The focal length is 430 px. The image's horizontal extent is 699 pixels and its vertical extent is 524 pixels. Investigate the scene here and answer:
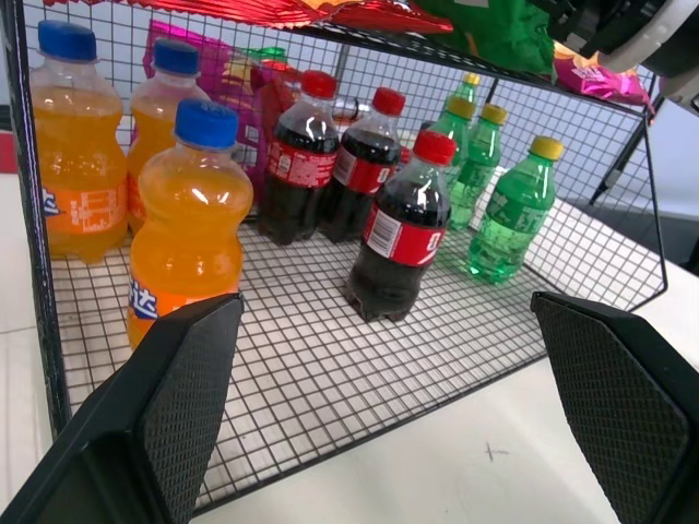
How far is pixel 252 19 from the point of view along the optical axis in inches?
5.24

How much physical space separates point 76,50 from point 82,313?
0.16 m

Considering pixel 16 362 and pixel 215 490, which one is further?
pixel 16 362

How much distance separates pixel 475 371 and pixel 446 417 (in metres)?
0.06

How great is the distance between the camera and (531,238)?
436mm

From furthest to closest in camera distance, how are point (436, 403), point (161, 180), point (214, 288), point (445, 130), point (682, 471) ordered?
point (445, 130)
point (436, 403)
point (214, 288)
point (161, 180)
point (682, 471)

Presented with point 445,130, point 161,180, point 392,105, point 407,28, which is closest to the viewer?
point 407,28

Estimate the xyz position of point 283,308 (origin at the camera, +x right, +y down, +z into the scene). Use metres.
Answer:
(-0.053, 0.032, 0.340)

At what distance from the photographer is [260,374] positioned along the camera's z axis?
27.9 cm

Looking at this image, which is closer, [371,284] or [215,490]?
[215,490]

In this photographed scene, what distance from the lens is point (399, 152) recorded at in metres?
0.40

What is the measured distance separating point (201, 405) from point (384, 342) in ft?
0.89

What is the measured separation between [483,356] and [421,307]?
0.07 meters

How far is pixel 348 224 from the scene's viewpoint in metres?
0.43

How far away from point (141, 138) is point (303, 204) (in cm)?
13.8

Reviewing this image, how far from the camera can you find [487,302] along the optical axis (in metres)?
0.43

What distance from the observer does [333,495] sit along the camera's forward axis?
225mm

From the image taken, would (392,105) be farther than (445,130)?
No

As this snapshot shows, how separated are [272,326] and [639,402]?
27.4cm

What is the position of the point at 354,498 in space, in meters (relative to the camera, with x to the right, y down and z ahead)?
(0.002, 0.123, 0.227)

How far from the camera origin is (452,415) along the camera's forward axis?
295mm

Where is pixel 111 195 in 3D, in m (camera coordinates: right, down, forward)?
(-0.165, -0.050, 0.295)

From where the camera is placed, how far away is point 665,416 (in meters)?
0.06
